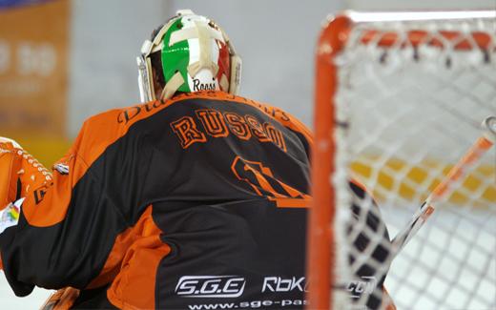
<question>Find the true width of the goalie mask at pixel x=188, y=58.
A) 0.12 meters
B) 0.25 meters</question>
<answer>B)</answer>
